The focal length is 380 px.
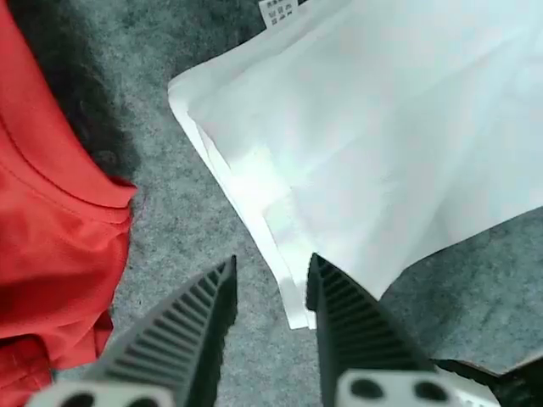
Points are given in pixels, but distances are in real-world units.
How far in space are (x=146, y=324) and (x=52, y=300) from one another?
3.22 inches

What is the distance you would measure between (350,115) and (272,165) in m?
0.038

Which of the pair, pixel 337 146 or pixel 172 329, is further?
pixel 337 146

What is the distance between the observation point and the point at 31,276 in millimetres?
154

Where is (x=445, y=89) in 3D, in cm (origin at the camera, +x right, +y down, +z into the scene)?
(7.4, -4.5, 15.8)

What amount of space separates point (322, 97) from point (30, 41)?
10.6 centimetres

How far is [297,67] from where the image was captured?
147 mm

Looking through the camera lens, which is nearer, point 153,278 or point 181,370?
point 181,370

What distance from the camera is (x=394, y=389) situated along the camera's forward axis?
72 millimetres

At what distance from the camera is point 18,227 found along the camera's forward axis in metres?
0.142

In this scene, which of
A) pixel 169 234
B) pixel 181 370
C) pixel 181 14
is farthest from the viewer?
pixel 169 234

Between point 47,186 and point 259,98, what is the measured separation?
0.081 metres

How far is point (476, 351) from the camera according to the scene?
0.244 metres

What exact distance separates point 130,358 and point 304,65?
115 mm

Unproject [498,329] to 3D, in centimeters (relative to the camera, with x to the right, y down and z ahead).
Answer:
(14.5, 8.0, 23.8)

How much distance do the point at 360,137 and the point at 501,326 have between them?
163mm

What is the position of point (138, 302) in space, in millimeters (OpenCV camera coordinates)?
(-66, 54, 206)

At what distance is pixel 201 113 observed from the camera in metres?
0.152

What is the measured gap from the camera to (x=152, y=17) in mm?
131

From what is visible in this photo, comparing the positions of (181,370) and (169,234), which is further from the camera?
(169,234)

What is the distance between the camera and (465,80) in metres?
0.156

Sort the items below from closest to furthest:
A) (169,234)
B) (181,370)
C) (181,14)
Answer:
(181,370)
(181,14)
(169,234)

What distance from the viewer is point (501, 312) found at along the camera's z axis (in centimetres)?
23.2
